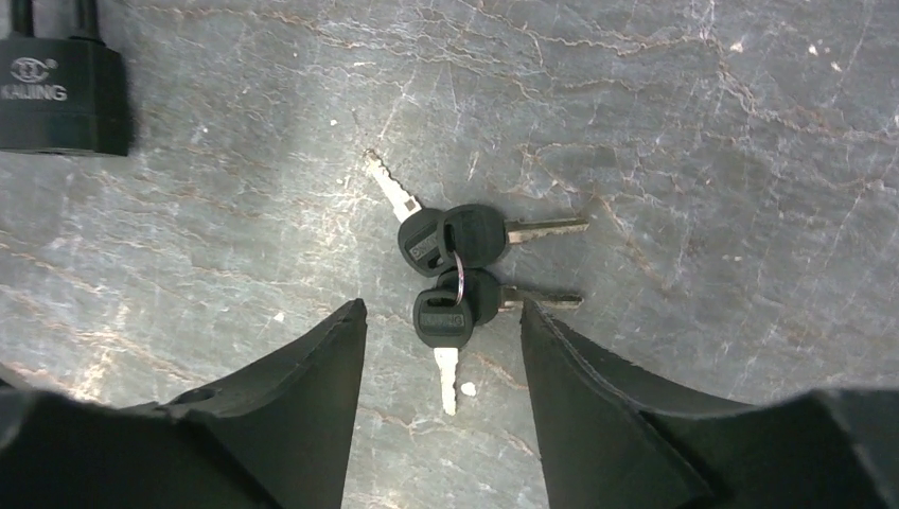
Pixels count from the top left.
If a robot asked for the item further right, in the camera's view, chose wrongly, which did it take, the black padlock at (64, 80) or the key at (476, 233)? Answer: the black padlock
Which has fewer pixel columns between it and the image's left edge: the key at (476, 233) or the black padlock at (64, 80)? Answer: the black padlock
